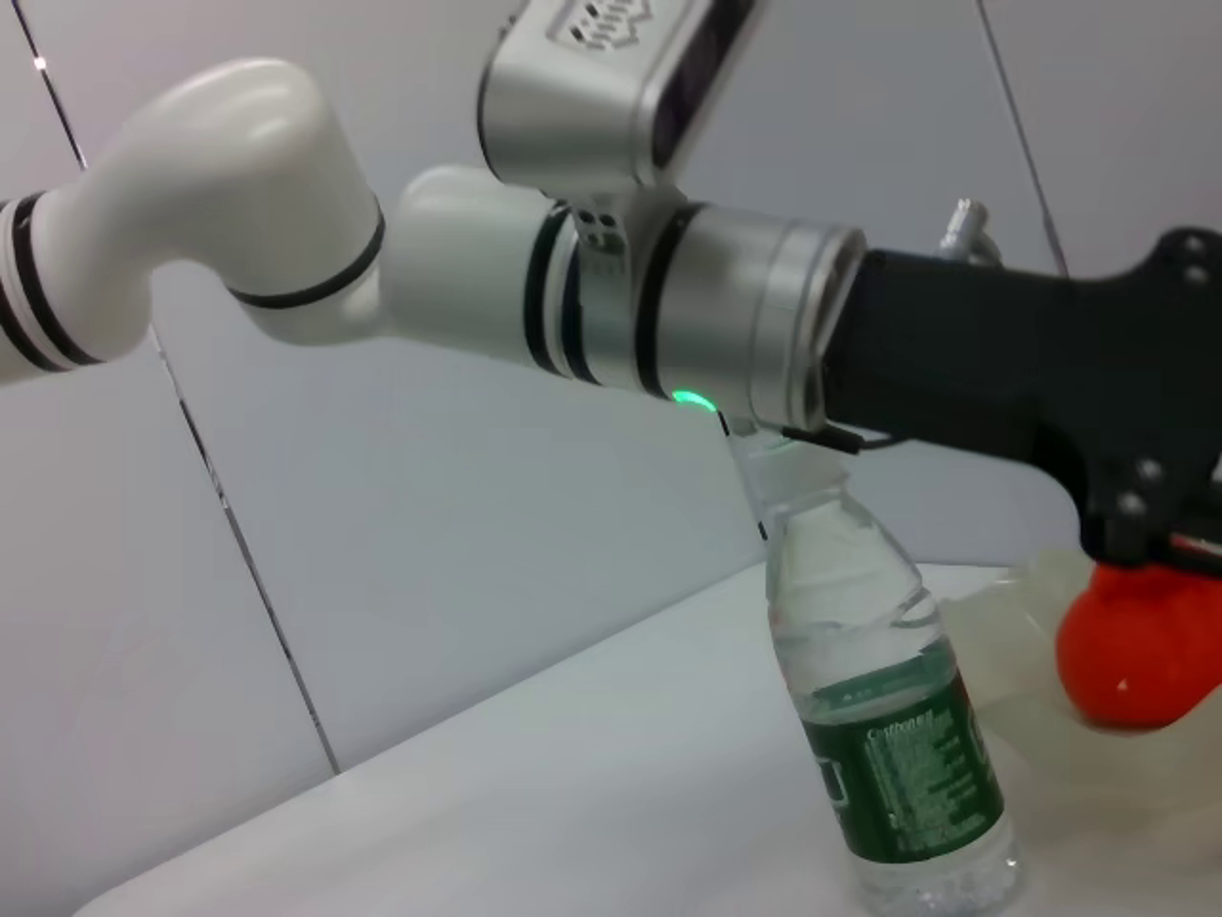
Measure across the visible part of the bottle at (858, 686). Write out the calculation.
Real span ≈ 5.8 cm
Endpoints: (797, 708), (954, 653)
Apparent span = √((954 − 797)² + (708 − 653)²) = 166 px
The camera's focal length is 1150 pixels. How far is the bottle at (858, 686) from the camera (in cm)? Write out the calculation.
Depth = focal length × real span ÷ apparent span = 1150 × 5.8 ÷ 166 = 40.2 cm
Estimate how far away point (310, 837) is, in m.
0.740
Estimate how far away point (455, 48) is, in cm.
91.7
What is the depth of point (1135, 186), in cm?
57.8
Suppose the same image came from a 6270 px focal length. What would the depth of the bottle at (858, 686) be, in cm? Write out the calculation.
Depth = focal length × real span ÷ apparent span = 6270 × 5.8 ÷ 166 = 219.1 cm
